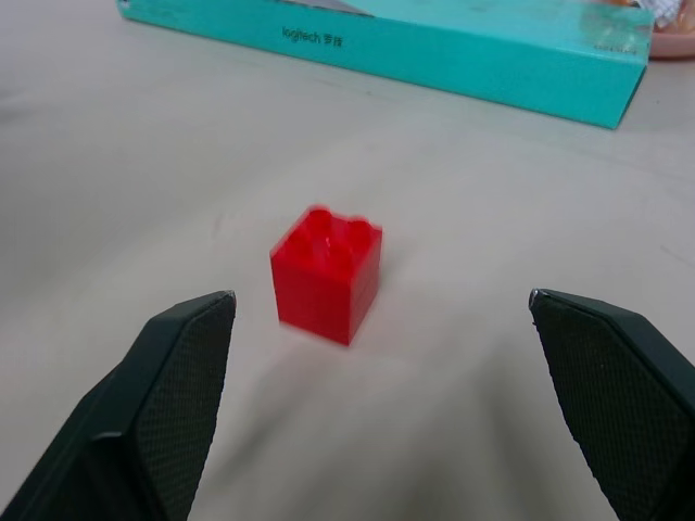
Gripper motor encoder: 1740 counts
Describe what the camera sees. A red toy brick with studs on top sits on a pale, whitish surface between two dark gripper fingers. Behind it is a long teal box with logitech printed on its side. Part of a pinkish object is visible in the top right corner.
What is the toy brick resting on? A pale, whitish surface
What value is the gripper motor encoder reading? 1740 counts
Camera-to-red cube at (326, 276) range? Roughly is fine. 13 cm.
